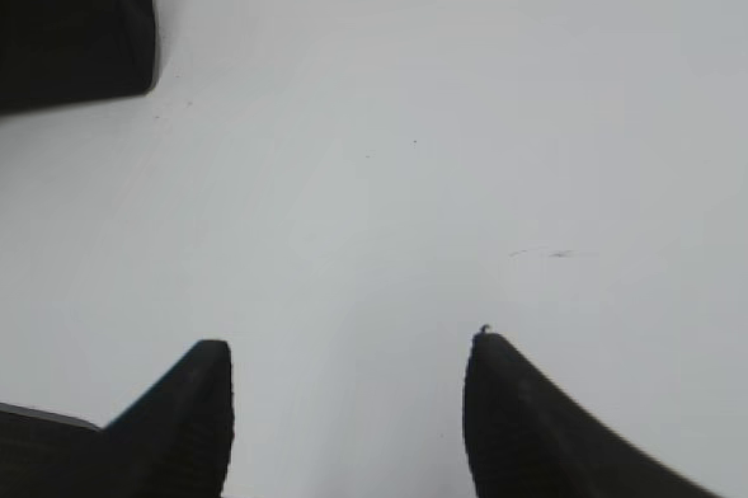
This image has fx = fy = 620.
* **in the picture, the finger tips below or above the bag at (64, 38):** Below.
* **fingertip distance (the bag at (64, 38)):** 38.6 cm.
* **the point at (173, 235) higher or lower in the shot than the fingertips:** Higher.
